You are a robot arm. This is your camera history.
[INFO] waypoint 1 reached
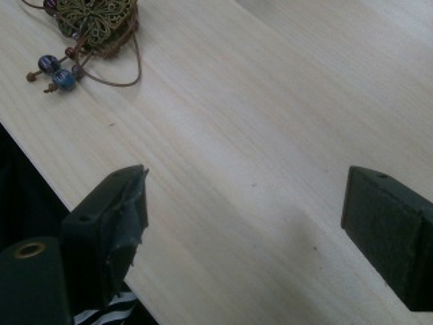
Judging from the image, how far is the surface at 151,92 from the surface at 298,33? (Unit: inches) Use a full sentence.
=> Taking depth into account, the surface at 151,92 and the surface at 298,33 are 3.4 inches apart.
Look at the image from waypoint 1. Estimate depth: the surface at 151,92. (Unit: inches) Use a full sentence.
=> Relative to the camera, the surface at 151,92 sits at a depth of 5.8 inches.
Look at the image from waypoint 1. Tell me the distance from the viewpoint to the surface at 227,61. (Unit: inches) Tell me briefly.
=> The surface at 227,61 sits 6.0 inches from the camera.
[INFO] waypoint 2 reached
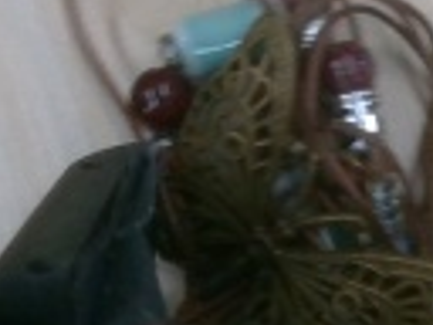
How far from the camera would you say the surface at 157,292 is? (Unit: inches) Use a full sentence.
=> The picture puts the surface at 157,292 at a depth of 4.1 inches.
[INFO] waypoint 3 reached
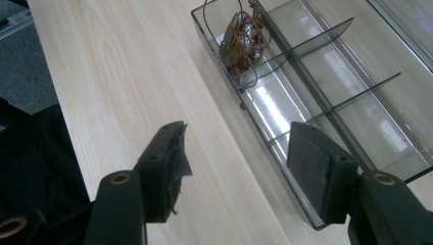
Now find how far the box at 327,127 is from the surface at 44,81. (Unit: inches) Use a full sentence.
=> The distance of the surface at 44,81 from the box at 327,127 is about 46.0 inches.
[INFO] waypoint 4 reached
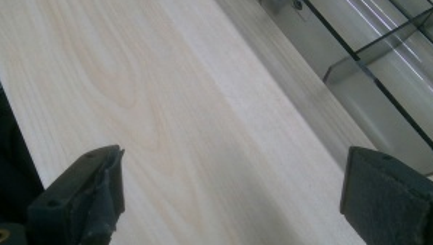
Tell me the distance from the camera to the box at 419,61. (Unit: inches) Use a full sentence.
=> From where the picture was taken, the box at 419,61 is about 6.9 inches away.
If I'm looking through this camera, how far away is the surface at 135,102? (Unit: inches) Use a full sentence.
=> Judging by eye, the surface at 135,102 is 7.0 inches from the camera.
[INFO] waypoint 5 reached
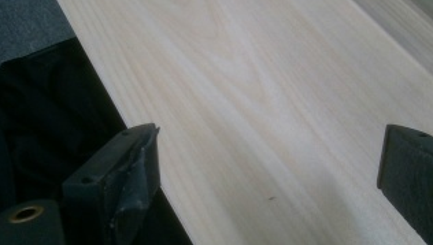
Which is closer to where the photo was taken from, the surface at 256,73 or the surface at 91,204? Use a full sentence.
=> The surface at 256,73 and the surface at 91,204 differ in depth, and the closer of them is the surface at 91,204.
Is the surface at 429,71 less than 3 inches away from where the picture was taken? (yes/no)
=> No
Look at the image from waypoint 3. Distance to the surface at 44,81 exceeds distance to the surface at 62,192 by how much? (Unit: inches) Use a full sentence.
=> Along the optical axis, the surface at 44,81 is offset behind the surface at 62,192 by 26.6 inches.
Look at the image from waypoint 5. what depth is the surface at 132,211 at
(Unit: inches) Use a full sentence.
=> The camera sees the surface at 132,211 at a depth of 3.0 inches.
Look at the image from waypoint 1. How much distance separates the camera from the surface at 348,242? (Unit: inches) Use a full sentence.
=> The surface at 348,242 appears at a camera distance of 5.0 inches.
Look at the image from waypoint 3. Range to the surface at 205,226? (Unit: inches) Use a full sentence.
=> The range from the camera to the surface at 205,226 is 7.1 inches.
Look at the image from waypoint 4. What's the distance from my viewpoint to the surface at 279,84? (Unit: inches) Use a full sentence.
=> The estimated depth of the surface at 279,84 from the camera is 7.0 inches.
